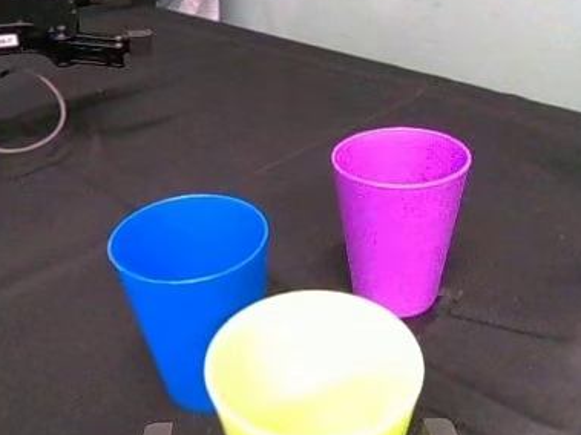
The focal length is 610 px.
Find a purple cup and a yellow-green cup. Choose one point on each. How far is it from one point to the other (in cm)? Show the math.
Purple cup: at (393, 170), depth ≈ 32.3 cm
Yellow-green cup: at (313, 372), depth ≈ 20.7 cm
Offset in the image plane ≈ 10.1 cm
Depth offset = 32.3 − 20.7 = 11.6 cm
Total distance = √(offset in the image plane² + depth offset²) = √(10.1² + 11.6²) = 15.4 cm
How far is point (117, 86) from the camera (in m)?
0.64
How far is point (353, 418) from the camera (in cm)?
20.7
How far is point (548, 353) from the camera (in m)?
0.28
